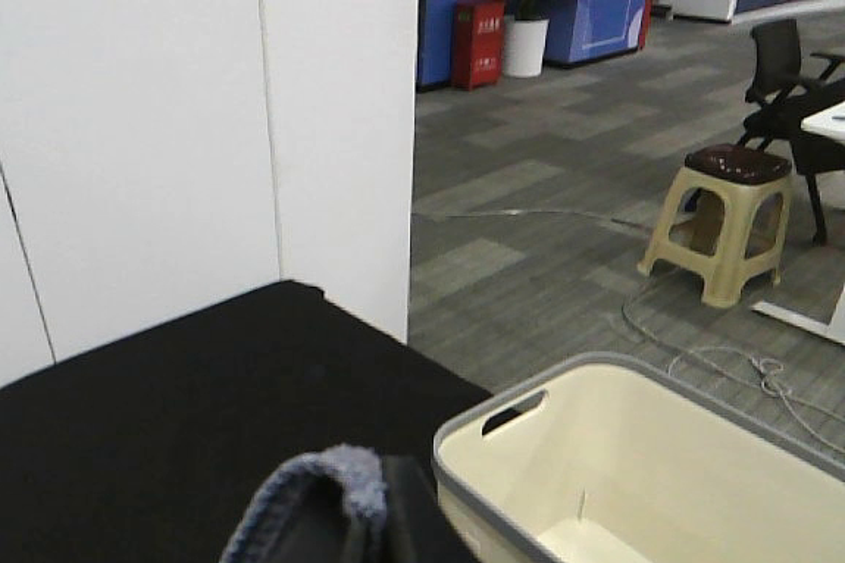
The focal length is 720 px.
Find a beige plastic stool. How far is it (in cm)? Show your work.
Location: (723, 206)
Edges: (702, 287), (758, 150)
Span in the image = √((758 − 702)² + (287 − 150)²) = 148 px
True span ≈ 52.1 cm
Depth = focal length × true span / span in the image = 720 × 52.1 / 148 = 253.5 cm
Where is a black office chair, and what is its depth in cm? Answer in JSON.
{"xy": [785, 61], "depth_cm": 283.5}
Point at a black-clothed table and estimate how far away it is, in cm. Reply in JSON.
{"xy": [97, 487], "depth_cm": 83.2}
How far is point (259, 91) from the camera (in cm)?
111.9
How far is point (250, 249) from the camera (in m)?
1.226
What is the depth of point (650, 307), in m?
2.509
